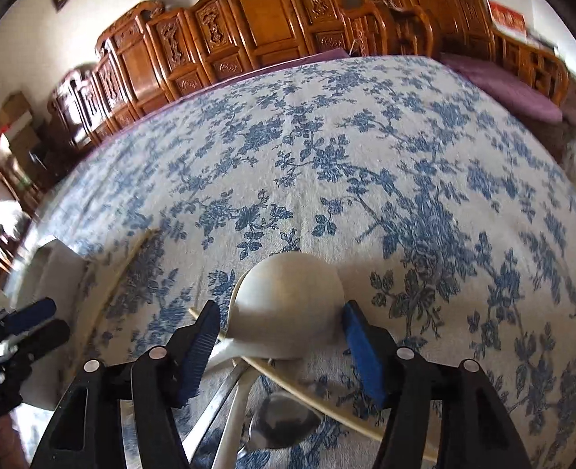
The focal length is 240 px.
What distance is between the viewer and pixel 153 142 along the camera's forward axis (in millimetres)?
368

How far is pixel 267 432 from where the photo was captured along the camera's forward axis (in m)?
0.090

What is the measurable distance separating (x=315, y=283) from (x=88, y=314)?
0.233m

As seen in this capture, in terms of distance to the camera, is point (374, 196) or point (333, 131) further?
point (333, 131)

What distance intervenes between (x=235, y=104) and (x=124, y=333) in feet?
1.185

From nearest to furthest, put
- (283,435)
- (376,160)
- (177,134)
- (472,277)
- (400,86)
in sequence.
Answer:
1. (283,435)
2. (472,277)
3. (376,160)
4. (400,86)
5. (177,134)

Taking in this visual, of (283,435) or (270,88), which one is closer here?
(283,435)

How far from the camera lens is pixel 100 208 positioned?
290mm

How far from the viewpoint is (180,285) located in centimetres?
16.3

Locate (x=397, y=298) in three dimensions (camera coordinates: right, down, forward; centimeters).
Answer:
(6.1, 3.5, 11.9)

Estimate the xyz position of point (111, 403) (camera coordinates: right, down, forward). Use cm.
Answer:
(-5.6, 5.3, 4.6)

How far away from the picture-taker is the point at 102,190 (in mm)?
332

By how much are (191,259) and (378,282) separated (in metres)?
0.135

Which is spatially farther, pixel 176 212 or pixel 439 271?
pixel 176 212

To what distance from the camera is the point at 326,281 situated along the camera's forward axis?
111mm

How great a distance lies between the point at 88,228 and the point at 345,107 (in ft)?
1.295

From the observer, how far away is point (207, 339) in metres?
0.091

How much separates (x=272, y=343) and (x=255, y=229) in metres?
0.091

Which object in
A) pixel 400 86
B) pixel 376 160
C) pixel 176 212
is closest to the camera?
pixel 376 160

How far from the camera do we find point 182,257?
0.585 feet

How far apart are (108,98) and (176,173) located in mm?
1377

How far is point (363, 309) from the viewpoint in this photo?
0.121m

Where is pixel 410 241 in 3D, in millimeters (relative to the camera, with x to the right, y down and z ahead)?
(77, 4, 137)
